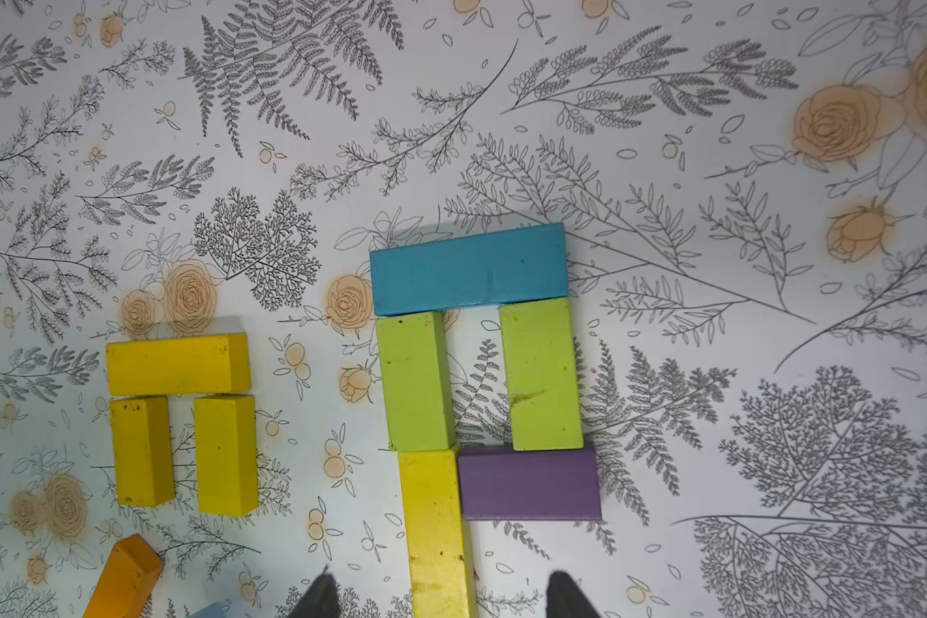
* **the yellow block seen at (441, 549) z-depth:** 20.5 centimeters.
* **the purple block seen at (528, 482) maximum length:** 6.0 centimeters.
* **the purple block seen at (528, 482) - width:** 2.8 centimeters.
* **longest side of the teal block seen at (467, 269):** 8.9 centimeters.
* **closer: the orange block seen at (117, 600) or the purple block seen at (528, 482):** The purple block.
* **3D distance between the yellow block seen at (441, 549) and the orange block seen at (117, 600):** 21.6 centimeters.
